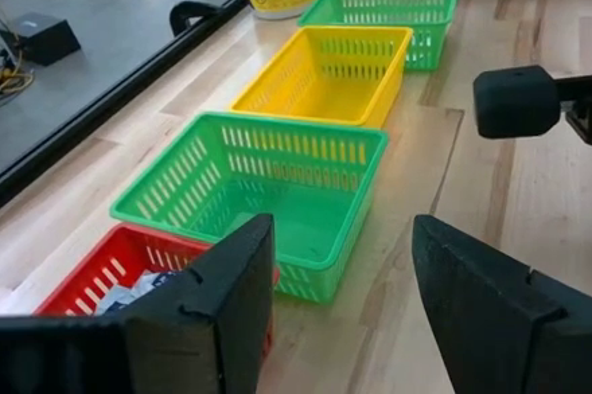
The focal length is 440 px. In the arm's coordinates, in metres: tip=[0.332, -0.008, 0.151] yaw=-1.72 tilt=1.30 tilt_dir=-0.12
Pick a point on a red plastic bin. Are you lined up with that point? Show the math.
Red plastic bin: at (135, 250)
Spot straight below the gripper: below the image
Gap right in the image ≈ -0.125 m
Gap up in the image ≈ 0.100 m
Image right, in the arm's axes = (cos(yaw), sin(yaw)) = (cos(-1.72), sin(-1.72)) = (-0.149, -0.989)
Image up, in the arm's axes = (-sin(yaw), cos(yaw)) = (0.989, -0.149)
Move = gap right × image right + gap up × image up = -0.125 × (-0.149, -0.989) + 0.100 × (0.989, -0.149) = (0.118, 0.109) m
Target = tip + move = (0.332, -0.008) + (0.118, 0.109) = (0.450, 0.101) m
Distance to move = √(0.118² + 0.109²) = 0.161 m
Lined up (within 0.02 m)? 0.161 ≥ 0.02, so no
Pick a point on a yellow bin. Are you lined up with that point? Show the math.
Yellow bin: at (330, 80)
Spot straight below the gripper: below the image
Gap right in the image ≈ 0.001 m
Gap up in the image ≈ 0.329 m
Image right, in the arm's axes = (cos(yaw), sin(yaw)) = (cos(-1.72), sin(-1.72)) = (-0.149, -0.989)
Image up, in the arm's axes = (-sin(yaw), cos(yaw)) = (0.989, -0.149)
Move = gap right × image right + gap up × image up = 0.001 × (-0.149, -0.989) + 0.329 × (0.989, -0.149) = (0.325, -0.050) m
Target = tip + move = (0.332, -0.008) + (0.325, -0.050) = (0.657, -0.058) m
Distance to move = √(0.325² + (-0.050)²) = 0.329 m
Lined up (within 0.02 m)? 0.329 ≥ 0.02, so no
